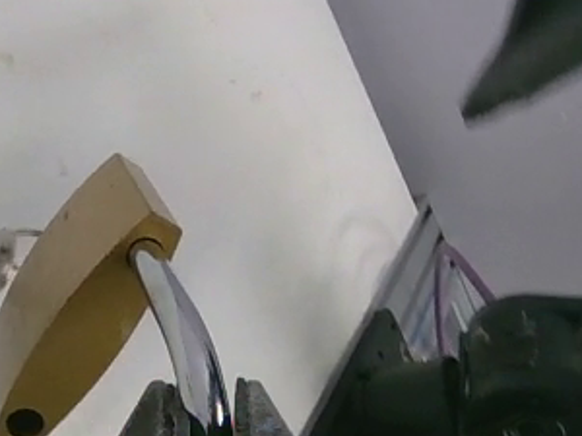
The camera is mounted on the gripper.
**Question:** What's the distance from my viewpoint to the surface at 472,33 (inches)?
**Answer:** 26.9 in or so.

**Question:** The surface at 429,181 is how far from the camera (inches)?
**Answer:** The surface at 429,181 sits about 29.4 in away.

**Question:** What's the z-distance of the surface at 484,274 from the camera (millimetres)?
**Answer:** It's roughly 767 mm from the lens.

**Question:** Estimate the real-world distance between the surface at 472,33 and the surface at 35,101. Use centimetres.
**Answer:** Around 46.3 cm.

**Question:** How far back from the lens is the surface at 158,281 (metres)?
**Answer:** That's 0.141 m.

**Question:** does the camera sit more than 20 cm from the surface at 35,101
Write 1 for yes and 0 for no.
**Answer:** 1

